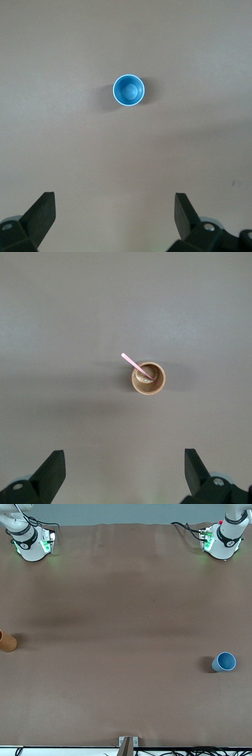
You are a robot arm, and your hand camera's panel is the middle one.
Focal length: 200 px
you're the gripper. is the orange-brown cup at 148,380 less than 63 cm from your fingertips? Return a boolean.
True
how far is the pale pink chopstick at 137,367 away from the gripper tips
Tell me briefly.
It measures 33.6 cm.
